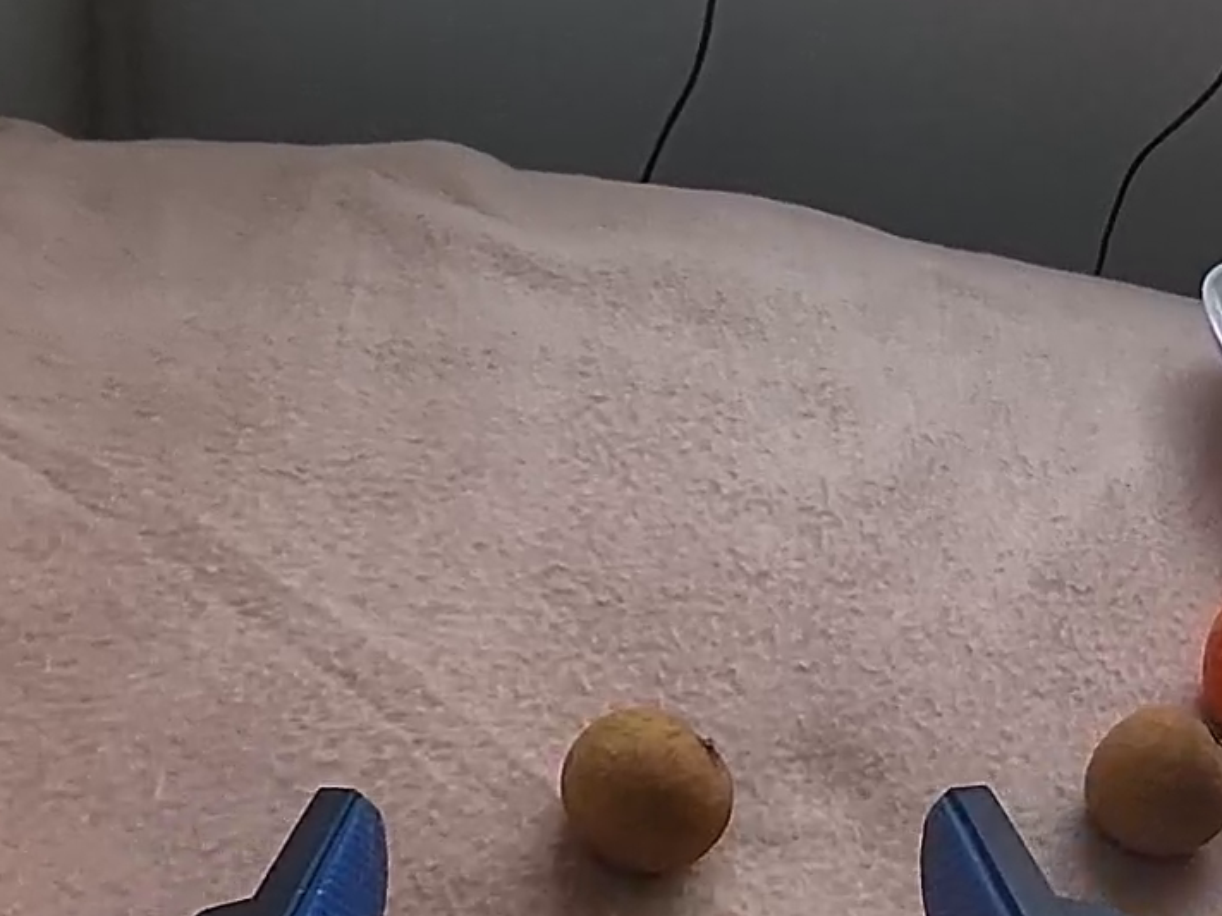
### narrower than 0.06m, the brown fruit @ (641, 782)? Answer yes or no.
yes

